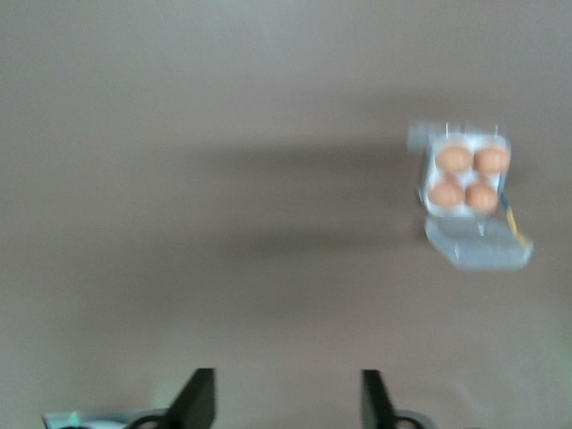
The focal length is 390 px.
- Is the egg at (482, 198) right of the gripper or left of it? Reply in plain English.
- The lateral correction needed for the egg at (482, 198) is to the right.
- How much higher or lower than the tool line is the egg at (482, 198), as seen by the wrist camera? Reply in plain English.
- In the end effector frame, the vertical misalignment between the approach axis and the egg at (482, 198) is 8.9 centimetres up.
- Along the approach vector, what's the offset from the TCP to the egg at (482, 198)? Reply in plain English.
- Depth-wise, along the approach, the egg at (482, 198) lies in front of the fingers by 32.3 centimetres.
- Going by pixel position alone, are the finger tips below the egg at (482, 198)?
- Yes.
